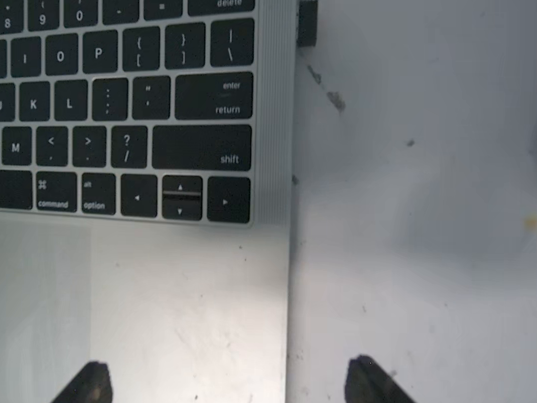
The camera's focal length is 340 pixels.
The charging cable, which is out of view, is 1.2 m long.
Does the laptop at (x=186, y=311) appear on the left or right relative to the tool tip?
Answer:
left
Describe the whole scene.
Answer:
The right side of a silver laptop with black keys fills the left half of the view, and a small dark piece sticks out from its right edge near the top. The pale surface beside it is bare apart from some dark marks and a small yellowish spot at the far right. Two dark gripper tips show at the bottom edge.
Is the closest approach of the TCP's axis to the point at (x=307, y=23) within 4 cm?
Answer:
no
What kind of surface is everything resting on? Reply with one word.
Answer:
Table
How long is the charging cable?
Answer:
The charging cable is 1.2 m long.
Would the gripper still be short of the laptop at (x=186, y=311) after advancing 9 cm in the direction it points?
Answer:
no
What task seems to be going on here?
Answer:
Unclear; possibly handling the small piece at the laptop's side
